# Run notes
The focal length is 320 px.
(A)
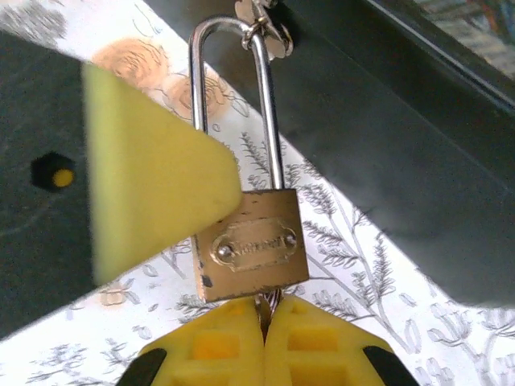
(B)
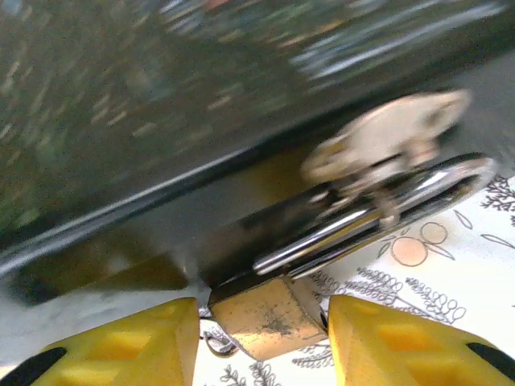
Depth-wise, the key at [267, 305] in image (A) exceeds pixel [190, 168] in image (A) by two centimetres.
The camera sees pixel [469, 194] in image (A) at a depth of eight centimetres.
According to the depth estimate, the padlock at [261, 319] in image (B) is nine centimetres from the camera.
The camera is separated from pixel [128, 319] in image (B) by eight centimetres.
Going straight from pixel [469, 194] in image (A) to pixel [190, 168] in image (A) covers seven centimetres.
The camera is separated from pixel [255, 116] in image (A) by fifteen centimetres.
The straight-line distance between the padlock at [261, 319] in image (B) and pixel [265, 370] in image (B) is three centimetres.
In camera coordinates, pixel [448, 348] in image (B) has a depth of six centimetres.
